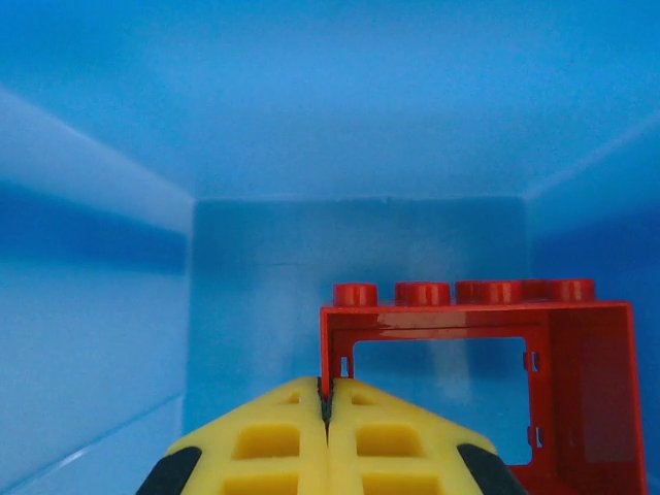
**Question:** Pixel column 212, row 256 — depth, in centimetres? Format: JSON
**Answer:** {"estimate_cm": 15.1}

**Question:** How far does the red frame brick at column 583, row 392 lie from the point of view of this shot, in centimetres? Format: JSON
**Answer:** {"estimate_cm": 10.3}

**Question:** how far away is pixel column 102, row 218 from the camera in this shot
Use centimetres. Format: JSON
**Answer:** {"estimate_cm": 10.1}

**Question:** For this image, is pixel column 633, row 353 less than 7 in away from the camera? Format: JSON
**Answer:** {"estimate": true}

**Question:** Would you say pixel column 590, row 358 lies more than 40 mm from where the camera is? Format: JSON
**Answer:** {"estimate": true}

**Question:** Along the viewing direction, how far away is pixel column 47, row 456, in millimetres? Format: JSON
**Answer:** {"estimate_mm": 83}

